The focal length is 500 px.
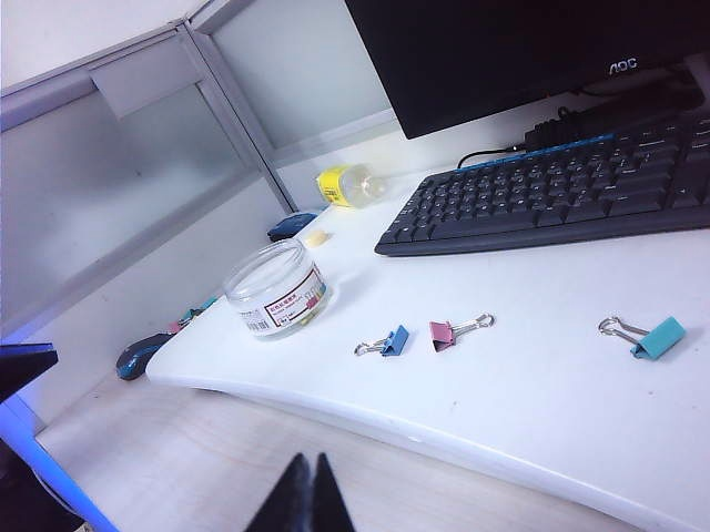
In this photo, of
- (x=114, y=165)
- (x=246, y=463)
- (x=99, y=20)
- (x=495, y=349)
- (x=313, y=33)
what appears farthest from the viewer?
(x=99, y=20)

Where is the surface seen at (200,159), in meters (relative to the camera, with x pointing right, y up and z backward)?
(-0.302, 0.198, -0.949)

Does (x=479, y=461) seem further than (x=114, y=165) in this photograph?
No

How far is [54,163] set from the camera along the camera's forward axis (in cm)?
78.5

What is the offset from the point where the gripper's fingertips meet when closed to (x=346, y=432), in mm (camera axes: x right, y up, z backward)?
(-3, -105, -331)

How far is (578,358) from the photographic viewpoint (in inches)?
12.00

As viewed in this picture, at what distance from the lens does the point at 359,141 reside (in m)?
0.836

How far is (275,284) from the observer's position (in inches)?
19.81

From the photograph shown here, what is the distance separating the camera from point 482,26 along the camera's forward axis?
501 millimetres

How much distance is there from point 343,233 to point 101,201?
0.422 m

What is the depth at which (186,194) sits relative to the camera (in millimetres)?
927

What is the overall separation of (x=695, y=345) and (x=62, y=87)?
866mm

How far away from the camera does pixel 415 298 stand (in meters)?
0.458

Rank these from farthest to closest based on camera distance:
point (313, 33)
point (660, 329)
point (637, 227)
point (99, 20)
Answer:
point (99, 20) > point (313, 33) > point (637, 227) > point (660, 329)

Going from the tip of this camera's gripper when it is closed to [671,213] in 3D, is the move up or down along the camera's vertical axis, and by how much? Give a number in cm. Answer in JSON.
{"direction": "up", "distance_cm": 7.3}

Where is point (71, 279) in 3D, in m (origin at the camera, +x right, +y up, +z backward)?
(-0.452, -0.024, -0.791)

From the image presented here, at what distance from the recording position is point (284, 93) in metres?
0.906

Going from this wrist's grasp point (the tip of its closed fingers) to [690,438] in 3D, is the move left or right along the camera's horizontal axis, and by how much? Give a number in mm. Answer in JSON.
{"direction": "right", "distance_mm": 160}

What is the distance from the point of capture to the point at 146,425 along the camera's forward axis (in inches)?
24.39

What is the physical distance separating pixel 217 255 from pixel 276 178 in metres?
0.204

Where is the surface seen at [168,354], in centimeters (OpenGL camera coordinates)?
(-24.1, -11.2, -63.2)

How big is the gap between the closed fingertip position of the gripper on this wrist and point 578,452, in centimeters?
20.5

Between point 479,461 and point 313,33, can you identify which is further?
point 313,33

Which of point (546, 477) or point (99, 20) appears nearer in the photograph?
point (546, 477)

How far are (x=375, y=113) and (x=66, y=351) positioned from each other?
0.603 m

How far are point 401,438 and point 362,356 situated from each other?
0.291 feet

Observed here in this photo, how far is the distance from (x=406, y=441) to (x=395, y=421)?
0.019 m
